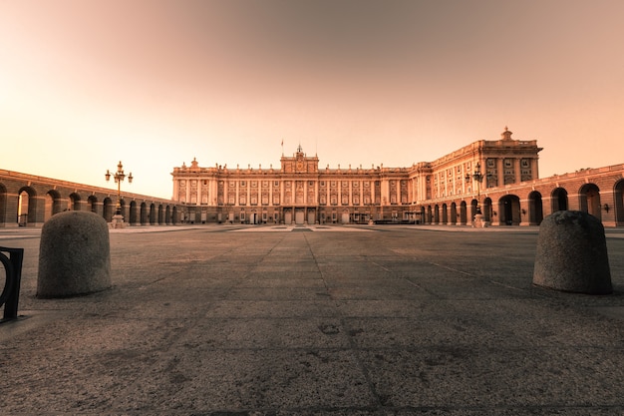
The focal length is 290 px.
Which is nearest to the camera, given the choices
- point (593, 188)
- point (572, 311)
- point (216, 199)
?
point (572, 311)

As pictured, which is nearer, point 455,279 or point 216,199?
point 455,279

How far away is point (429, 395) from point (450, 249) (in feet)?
27.8

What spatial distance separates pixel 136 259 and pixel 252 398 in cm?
674

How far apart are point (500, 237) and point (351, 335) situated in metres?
16.4

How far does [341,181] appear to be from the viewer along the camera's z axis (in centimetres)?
7856

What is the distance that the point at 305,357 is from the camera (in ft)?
6.50

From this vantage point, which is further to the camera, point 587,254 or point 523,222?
point 523,222

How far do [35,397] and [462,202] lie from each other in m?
55.2

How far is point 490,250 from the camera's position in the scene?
8.88m

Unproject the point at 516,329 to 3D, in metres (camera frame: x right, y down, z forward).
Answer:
(1.80, 1.07, 2.51)

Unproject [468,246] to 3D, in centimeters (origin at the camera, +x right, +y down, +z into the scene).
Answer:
(559, 138, 1017)

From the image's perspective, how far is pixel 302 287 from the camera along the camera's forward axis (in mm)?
4129

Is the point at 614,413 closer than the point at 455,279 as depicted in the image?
Yes

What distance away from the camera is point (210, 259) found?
22.7ft

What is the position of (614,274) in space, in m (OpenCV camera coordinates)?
(5.26, 1.16, 4.96)

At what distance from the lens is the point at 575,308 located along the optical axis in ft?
10.2

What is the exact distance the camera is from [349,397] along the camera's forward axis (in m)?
1.53

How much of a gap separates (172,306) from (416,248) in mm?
8103

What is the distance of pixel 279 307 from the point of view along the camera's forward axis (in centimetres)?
318

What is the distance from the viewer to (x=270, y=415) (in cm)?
138

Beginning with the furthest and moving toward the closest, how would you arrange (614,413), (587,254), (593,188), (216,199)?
(216,199) > (593,188) > (587,254) > (614,413)

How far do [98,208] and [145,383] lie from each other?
49.5 m
